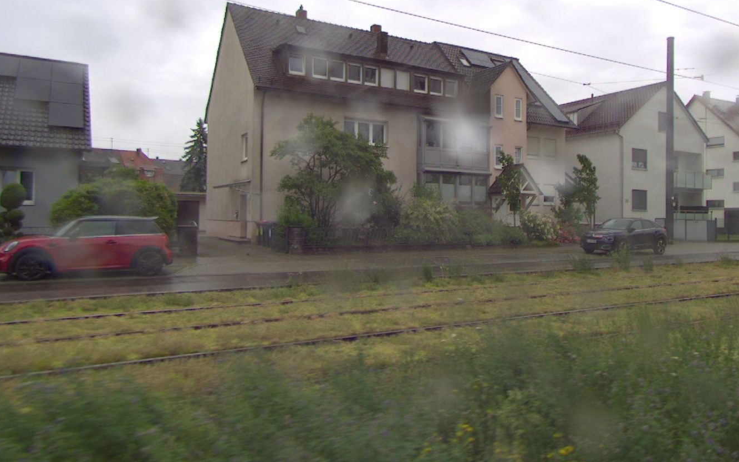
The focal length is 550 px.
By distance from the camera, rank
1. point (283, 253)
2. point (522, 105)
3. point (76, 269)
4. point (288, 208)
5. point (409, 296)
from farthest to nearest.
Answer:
point (522, 105), point (288, 208), point (283, 253), point (76, 269), point (409, 296)

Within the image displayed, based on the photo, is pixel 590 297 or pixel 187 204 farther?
pixel 187 204

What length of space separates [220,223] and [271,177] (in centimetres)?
581

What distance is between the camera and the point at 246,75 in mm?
24819

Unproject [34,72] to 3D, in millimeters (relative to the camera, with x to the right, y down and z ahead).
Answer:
(-13948, -6325, 22720)

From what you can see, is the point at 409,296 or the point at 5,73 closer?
the point at 409,296

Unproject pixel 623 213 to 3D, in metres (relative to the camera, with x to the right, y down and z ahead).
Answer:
(17.73, -1.20, 37.60)

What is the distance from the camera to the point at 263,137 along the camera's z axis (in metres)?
24.5

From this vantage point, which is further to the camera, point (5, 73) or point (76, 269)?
point (5, 73)

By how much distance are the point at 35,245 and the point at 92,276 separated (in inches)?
55.6

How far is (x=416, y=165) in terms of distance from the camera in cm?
2810

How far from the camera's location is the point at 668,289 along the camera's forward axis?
426 inches

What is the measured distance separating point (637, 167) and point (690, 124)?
733cm

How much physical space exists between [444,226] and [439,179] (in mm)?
5035

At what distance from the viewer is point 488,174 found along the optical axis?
1187 inches

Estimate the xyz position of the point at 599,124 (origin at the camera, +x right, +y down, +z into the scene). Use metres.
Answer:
(16.32, -7.26, 37.99)

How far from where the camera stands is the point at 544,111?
3296 centimetres

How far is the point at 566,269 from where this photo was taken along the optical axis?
1410 cm

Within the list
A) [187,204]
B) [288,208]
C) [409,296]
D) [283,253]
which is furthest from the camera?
[187,204]

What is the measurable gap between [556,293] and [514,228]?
1636 cm

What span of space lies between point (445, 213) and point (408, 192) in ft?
14.9

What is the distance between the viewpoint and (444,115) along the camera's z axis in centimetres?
2872

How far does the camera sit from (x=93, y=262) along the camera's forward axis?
43.5ft
